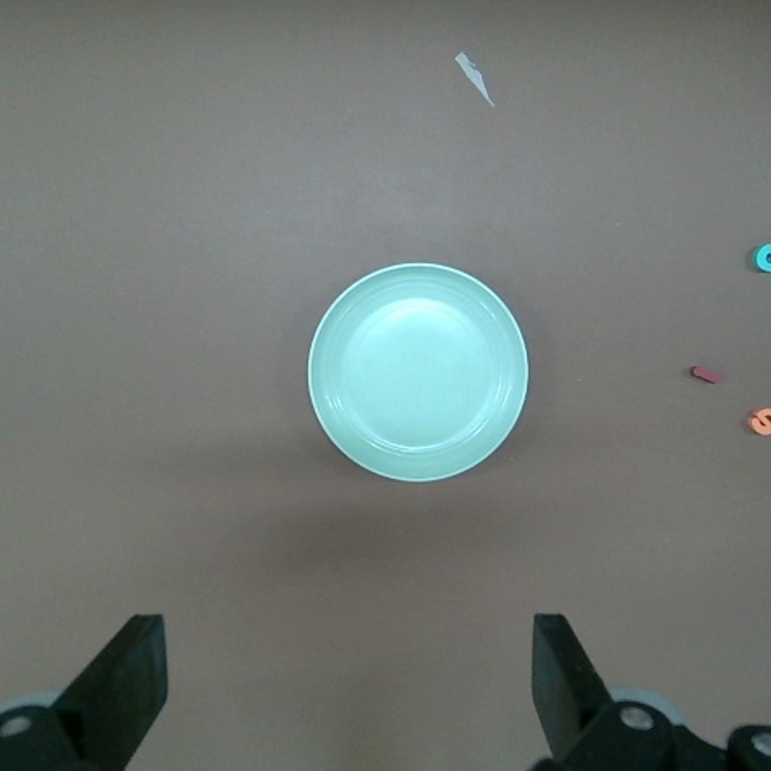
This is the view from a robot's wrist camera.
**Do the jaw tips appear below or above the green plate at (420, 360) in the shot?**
below

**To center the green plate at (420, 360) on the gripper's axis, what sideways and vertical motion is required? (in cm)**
4 right; 6 up

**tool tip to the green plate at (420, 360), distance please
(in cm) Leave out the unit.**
43

